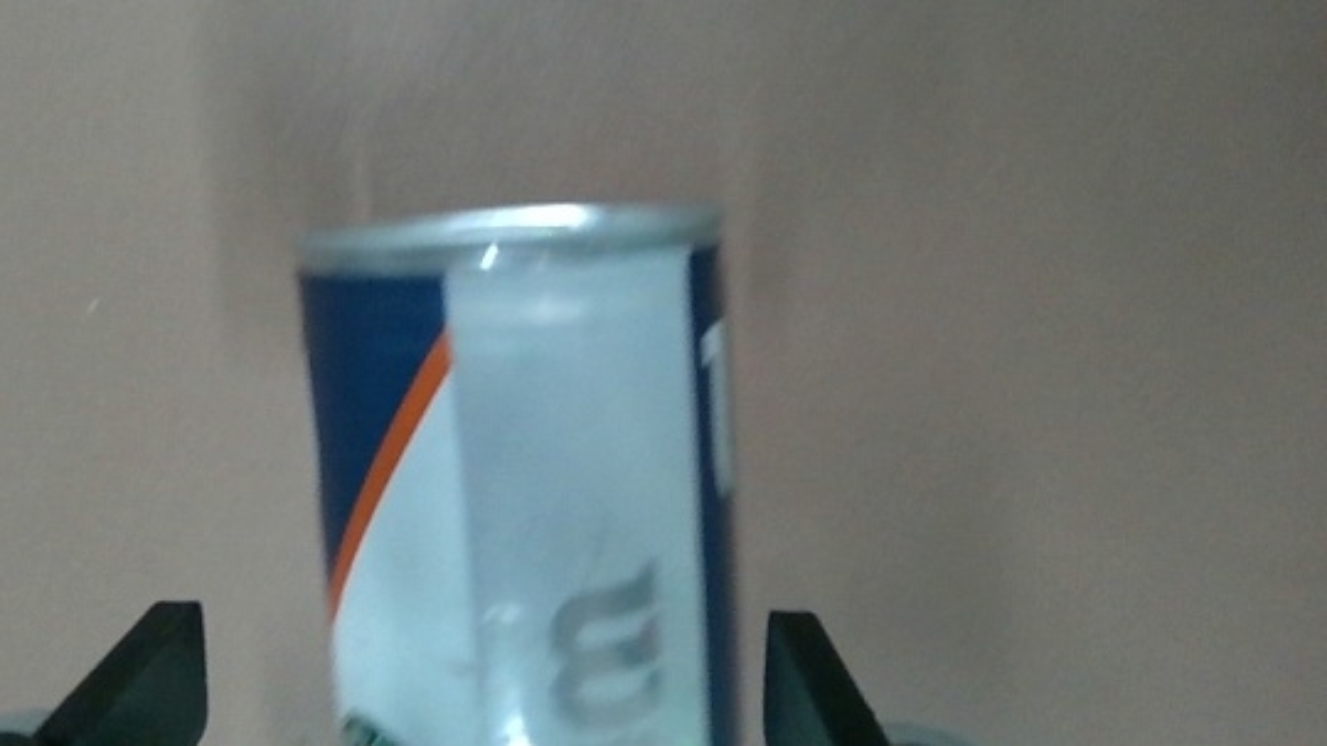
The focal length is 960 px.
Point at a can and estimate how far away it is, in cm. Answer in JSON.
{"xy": [520, 363], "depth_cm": 13.5}
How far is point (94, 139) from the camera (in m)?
0.205
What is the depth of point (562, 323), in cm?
13.5
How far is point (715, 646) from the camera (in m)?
0.152
